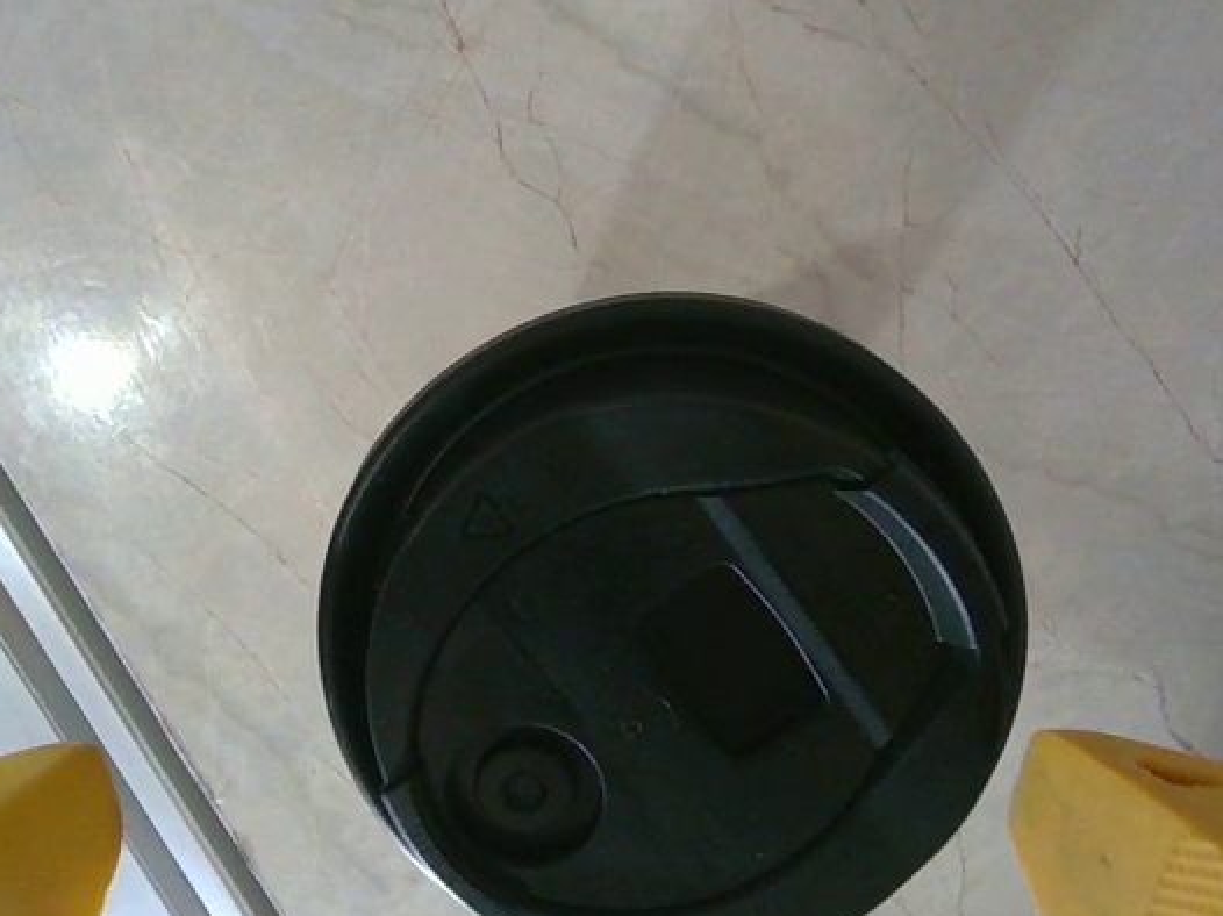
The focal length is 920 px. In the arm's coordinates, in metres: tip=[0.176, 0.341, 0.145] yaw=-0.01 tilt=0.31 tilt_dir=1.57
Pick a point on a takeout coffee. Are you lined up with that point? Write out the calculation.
Takeout coffee: at (675, 654)
Going straight down, the gripper lands at: (561, 737)
Offset right in the picture ≈ 0.013 m
Offset up in the picture ≈ 0.010 m
Picture right, in the arm's axes = (cos(yaw), sin(yaw)) = (cos(-0.01), sin(-0.01)) = (1.000, -0.010)
Picture up, in the arm's axes = (-sin(yaw), cos(yaw)) = (0.010, 1.000)
Move = offset right × picture right + offset up × picture up = 0.013 × (1.000, -0.010) + 0.010 × (0.010, 1.000) = (0.013, 0.010) m
Goal = tip + move = (0.176, 0.341) + (0.013, 0.010) = (0.189, 0.351) m
Distance to move = √(0.013² + 0.010²) = 0.016 m
Lined up (within 0.02 m)? 0.016 < 0.02, so yes
